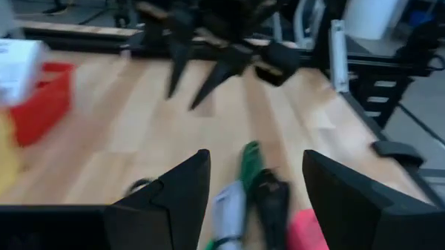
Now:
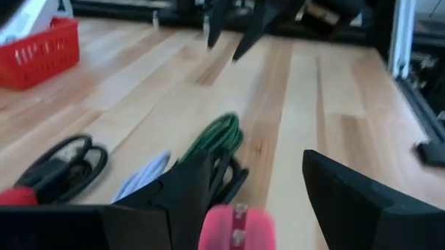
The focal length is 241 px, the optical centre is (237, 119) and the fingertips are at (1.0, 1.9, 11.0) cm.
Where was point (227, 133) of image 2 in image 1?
[257, 156]
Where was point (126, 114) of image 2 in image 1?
[157, 152]
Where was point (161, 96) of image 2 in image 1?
[177, 130]
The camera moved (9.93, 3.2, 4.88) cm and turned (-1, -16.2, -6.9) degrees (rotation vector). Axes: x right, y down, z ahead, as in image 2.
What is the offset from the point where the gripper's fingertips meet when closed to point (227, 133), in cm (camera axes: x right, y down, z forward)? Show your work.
Same point in image 1: (257, 156)
Lens distortion: small
With the camera's turn undone = (257, 156) rotated by (1, 16.2, 6.9) degrees = (324, 160)
Shift in x = 324 - 227 = 97 px
Pixels from centre = 324 - 237 = 87 px
Depth = (focal length * move right - pixels from centre * move ahead) / shift = (241 * 9.93 - 87 * 4.88) / 97 = (2393.13 - 424.56) / 97 = 1968.57 / 97 = 20.3 cm
Right of the camera = (x - centre x) * depth / focal length = (227 - 237) * 20.3 / 241 = -0.8 cm
Down from the camera = (y - centre y) * depth / focal length = (133 - 119) * 20.3 / 241 = 1.2 cm
From the fingertips = (right, down, depth) - fingertips = (-0.8, 1.2, 20.3) - (1.0, 1.9, 11.0) = (-1.8, -0.7, 9.3) cm
Between the fingers? no
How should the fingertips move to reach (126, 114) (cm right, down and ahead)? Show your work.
Same point in image 1: (157, 152)
Lens distortion: small
With the camera's turn undone = (157, 152) rotated by (1, 16.2, 6.9) degrees = (225, 141)
Shift in x = 225 - 126 = 99 px
Pixels from centre = 225 - 237 = -12 px
Depth = (focal length * move right - pixels from centre * move ahead) / shift = (241 * 9.93 - (-12) * 4.88) / 99 = (2393.13 - (-58.56)) / 99 = 2451.69 / 99 = 24.8 cm
Right of the camera = (x - centre x) * depth / focal length = (126 - 237) * 24.8 / 241 = -11.4 cm
Down from the camera = (y - centre y) * depth / focal length = (114 - 119) * 24.8 / 241 = -0.5 cm
From the fingertips = (right, down, depth) - fingertips = (-11.4, -0.5, 24.8) - (1.0, 1.9, 11.0) = (-12.4, -2.4, 13.8) cm
Between the fingers? no
